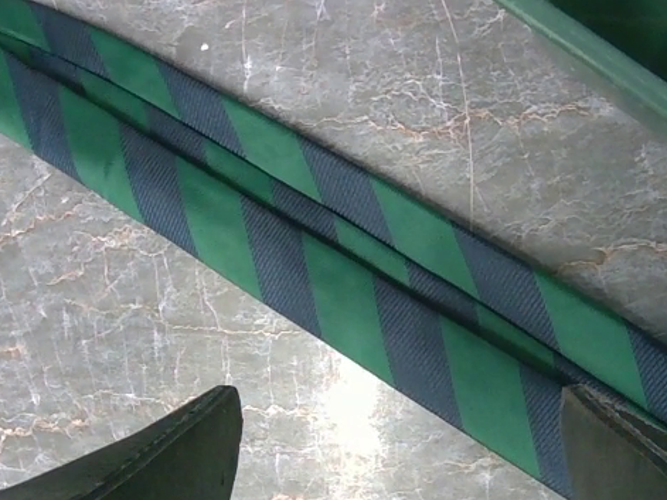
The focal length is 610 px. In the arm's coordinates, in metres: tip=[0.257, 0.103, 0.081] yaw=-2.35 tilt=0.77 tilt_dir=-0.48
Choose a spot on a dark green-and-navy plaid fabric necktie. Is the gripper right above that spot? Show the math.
Dark green-and-navy plaid fabric necktie: pixel (448, 317)
Going straight down, the gripper lands at: (456, 347)
Offset right in the image ≈ -0.004 m
Offset up in the image ≈ 0.010 m
Image right, in the arm's axes = (cos(yaw), sin(yaw)) = (cos(-2.35), sin(-2.35)) = (-0.703, -0.711)
Image up, in the arm's axes = (-sin(yaw), cos(yaw)) = (0.711, -0.703)
Move = offset right * image right + offset up * image up = -0.004 * (-0.703, -0.711) + 0.010 * (0.711, -0.703) = (0.010, -0.004) m
Target = tip + move = (0.257, 0.103) + (0.010, -0.004) = (0.267, 0.099) m
Distance to move = sqrt(0.010^2 + (-0.004)^2) = 0.011 m
Lined up (within 0.02 m)? 0.011 < 0.02, so yes
